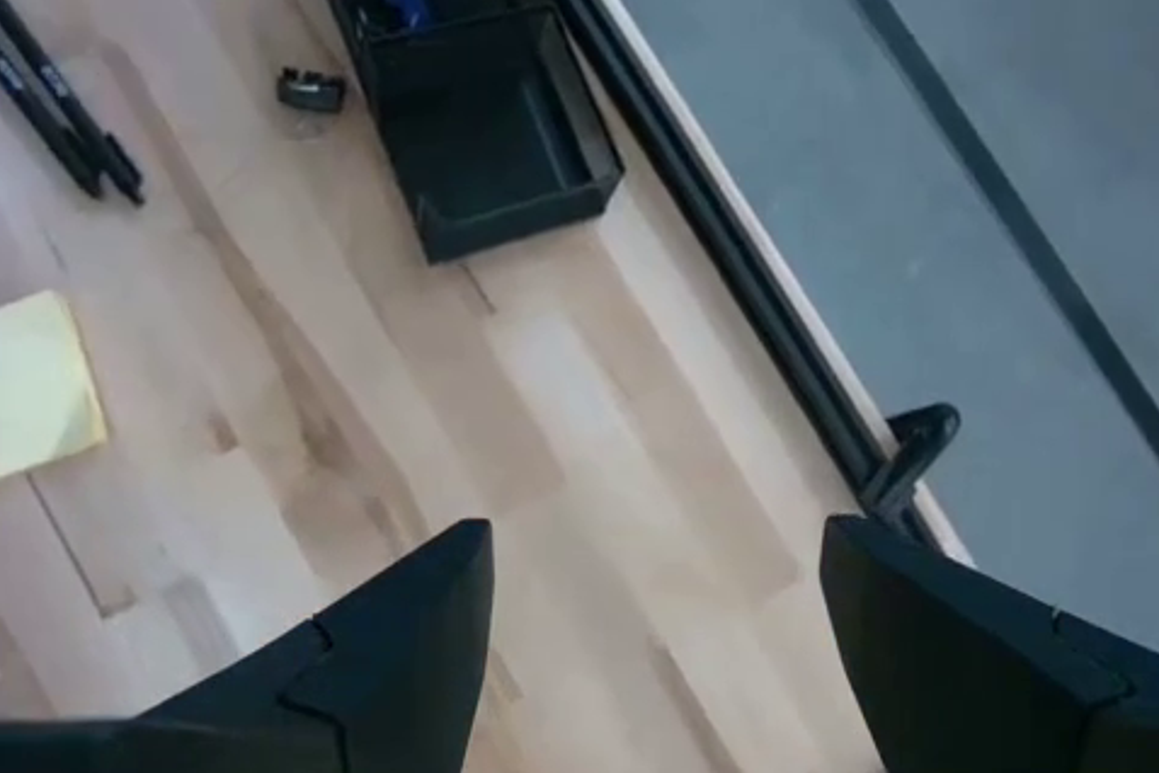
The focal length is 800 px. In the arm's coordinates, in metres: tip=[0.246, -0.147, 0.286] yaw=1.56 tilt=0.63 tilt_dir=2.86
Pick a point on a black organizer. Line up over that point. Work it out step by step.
Black organizer: at (503, 158)
Where the gripper would land: (512, 606)
Offset right in the picture ~ -0.012 m
Offset up in the picture ~ 0.242 m
Picture right, in the arm's axes = (cos(yaw), sin(yaw)) = (cos(1.56), sin(1.56)) = (0.011, 1.000)
Picture up, in the arm's axes = (-sin(yaw), cos(yaw)) = (-1.000, 0.011)
Move = offset right * picture right + offset up * picture up = -0.012 * (0.011, 1.000) + 0.242 * (-1.000, 0.011) = (-0.242, -0.009) m
Goal = tip + move = (0.246, -0.147) + (-0.242, -0.009) = (0.004, -0.156) m
Distance to move = sqrt((-0.242)**2 + (-0.009)**2) = 0.242 m
Lined up already (within 0.02 m)? 0.242 >= 0.02, so no
